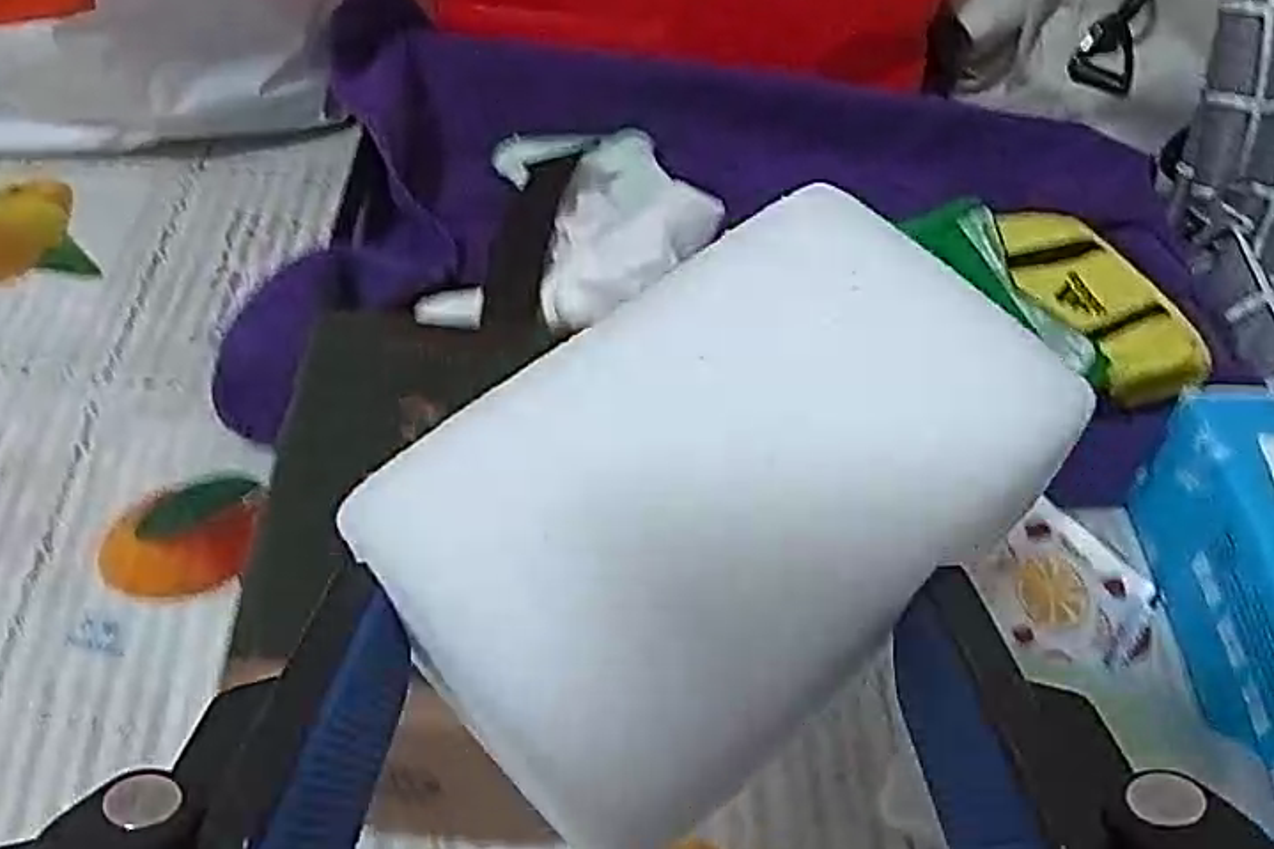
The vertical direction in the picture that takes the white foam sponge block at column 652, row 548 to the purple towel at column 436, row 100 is up.
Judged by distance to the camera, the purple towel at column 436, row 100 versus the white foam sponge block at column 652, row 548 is farther.
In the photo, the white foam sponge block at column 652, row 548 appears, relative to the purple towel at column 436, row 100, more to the right.
